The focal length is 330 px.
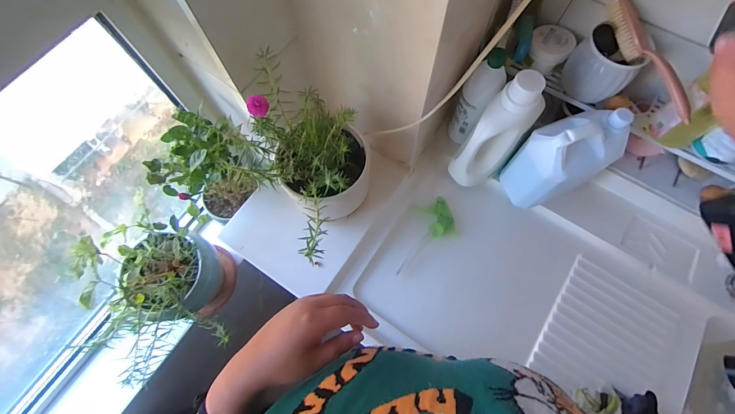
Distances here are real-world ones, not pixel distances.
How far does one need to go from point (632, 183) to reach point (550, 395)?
0.605 meters

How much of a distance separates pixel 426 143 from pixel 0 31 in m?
0.672

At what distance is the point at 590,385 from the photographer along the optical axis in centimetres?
58.3

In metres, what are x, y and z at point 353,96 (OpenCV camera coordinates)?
(-0.025, -0.203, 0.601)

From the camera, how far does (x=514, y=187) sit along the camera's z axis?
0.662m

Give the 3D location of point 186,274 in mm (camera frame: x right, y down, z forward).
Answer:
(-367, 137, 660)

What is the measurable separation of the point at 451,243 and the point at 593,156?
11.45 inches

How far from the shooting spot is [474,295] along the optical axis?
64.6 cm

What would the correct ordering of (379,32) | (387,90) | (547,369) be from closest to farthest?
(379,32) < (387,90) < (547,369)

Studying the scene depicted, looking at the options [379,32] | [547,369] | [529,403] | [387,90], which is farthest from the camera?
[547,369]

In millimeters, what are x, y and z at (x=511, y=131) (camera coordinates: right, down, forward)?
(246, -128, 558)

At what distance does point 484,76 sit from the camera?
594 millimetres

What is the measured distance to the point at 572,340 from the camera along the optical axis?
62.2 centimetres

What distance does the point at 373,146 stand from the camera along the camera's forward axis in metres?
0.703

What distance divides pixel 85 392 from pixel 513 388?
942 millimetres

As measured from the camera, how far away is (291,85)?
0.655 metres

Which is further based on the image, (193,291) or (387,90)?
(193,291)

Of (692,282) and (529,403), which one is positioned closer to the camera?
(529,403)

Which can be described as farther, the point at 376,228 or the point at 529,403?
the point at 376,228

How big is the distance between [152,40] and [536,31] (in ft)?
2.211

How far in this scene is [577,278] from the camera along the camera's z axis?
0.664 m

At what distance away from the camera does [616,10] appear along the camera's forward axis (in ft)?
1.758

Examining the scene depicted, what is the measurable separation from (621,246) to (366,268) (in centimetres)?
53.2
